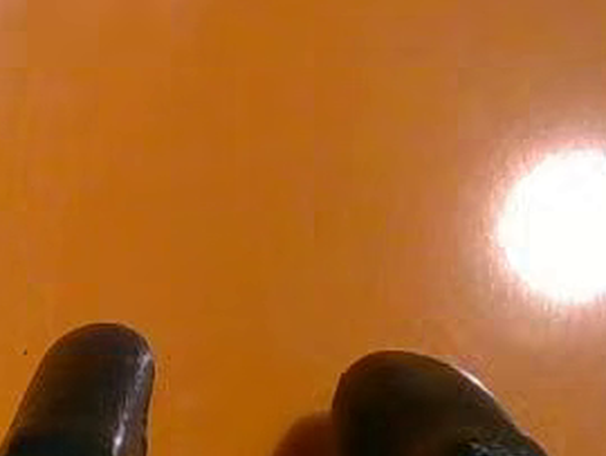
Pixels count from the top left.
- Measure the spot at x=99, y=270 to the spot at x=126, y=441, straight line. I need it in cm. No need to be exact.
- About 4 centimeters, straight-line.
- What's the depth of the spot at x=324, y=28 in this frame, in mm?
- Approximately 138 millimeters.
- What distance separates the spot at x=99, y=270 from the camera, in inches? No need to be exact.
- Close to 5 inches.
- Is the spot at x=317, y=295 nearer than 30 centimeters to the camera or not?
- yes
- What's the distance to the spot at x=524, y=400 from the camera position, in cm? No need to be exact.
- About 12 centimeters.
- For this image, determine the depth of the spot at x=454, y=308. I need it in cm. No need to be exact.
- Its depth is about 12 centimeters.
